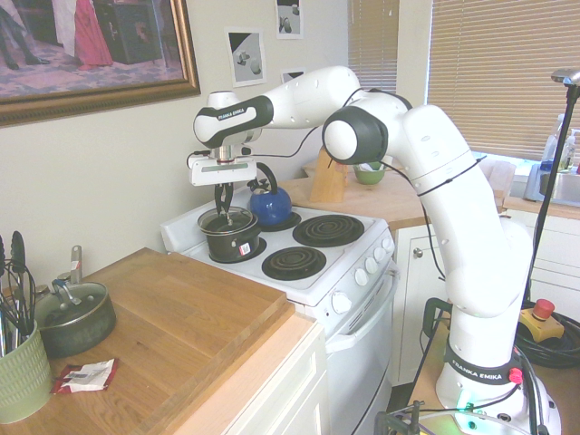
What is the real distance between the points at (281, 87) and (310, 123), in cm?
9.7
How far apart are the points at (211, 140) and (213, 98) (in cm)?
15.8
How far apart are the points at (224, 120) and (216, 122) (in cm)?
2.7
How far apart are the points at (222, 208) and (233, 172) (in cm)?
11.6
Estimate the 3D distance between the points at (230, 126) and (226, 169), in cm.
24.7
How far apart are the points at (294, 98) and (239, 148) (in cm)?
33.4
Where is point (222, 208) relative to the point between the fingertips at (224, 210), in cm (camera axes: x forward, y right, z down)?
-1.7, -0.2, -0.5
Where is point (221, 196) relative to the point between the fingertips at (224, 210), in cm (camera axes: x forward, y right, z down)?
-3.3, -0.2, -4.2
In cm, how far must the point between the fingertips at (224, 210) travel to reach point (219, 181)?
10.2
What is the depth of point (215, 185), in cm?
105.7
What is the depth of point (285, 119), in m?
0.76
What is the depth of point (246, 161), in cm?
106.8
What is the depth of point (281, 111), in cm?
75.5
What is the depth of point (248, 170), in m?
1.08
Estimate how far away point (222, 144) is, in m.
0.89
